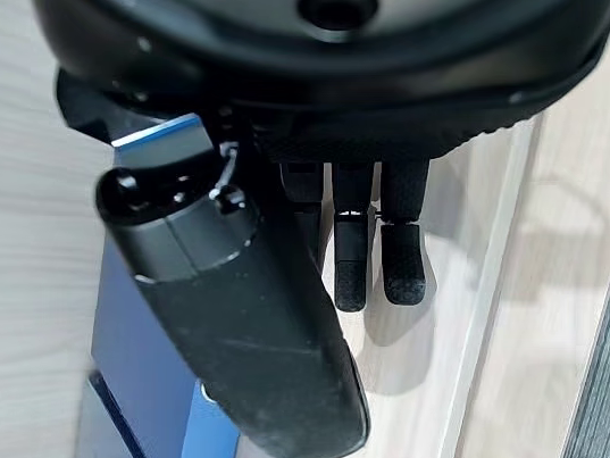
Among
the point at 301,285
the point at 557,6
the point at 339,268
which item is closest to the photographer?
the point at 557,6

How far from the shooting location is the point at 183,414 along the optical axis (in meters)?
0.199

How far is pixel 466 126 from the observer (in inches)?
2.37

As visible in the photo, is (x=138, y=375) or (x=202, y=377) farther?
(x=138, y=375)

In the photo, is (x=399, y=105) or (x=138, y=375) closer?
(x=399, y=105)

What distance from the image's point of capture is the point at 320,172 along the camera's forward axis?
13.9cm

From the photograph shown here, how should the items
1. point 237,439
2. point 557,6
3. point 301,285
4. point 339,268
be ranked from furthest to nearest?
point 237,439, point 339,268, point 301,285, point 557,6

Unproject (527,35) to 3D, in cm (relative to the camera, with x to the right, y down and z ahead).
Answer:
(2.9, -2.5, 4.4)

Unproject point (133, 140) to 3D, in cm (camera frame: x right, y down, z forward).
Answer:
(-2.6, -1.4, 5.5)

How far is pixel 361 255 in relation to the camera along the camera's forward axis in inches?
6.00

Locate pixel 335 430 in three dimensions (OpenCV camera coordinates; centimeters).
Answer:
(0.7, 4.7, 7.7)

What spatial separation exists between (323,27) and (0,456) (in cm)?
45.2

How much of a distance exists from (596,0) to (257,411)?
0.280ft

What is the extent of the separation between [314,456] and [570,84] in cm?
9.0

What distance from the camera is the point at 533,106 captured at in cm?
5.3

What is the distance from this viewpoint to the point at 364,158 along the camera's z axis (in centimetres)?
7.7

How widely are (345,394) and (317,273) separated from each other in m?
0.029

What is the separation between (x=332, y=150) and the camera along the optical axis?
7.1 cm

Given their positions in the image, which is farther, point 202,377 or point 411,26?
point 202,377

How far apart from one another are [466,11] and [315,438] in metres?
0.084

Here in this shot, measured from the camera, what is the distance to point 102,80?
2.07 inches

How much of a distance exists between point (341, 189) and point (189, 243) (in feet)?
0.334

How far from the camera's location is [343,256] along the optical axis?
153mm
